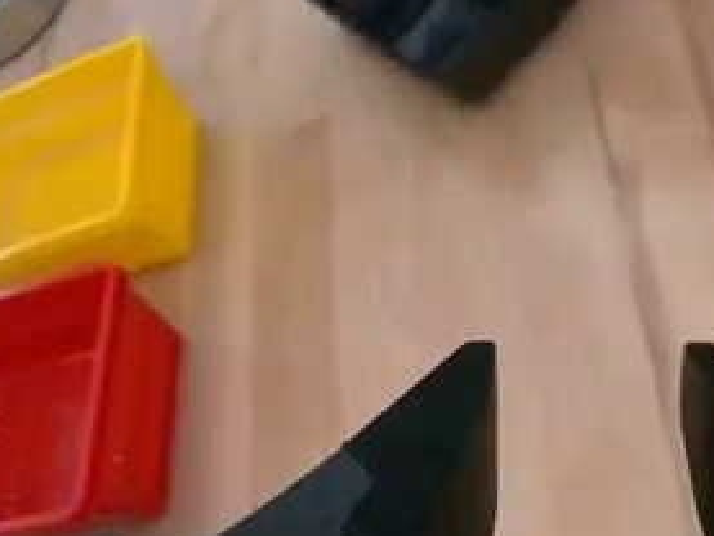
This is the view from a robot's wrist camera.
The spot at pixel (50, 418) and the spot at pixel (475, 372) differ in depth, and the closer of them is the spot at pixel (475, 372).
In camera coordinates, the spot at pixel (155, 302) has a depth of 46.6 cm.
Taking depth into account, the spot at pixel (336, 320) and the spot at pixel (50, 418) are 16.4 cm apart.
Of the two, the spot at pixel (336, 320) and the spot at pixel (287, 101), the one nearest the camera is the spot at pixel (336, 320).
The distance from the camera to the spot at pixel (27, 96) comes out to 49.4 cm.
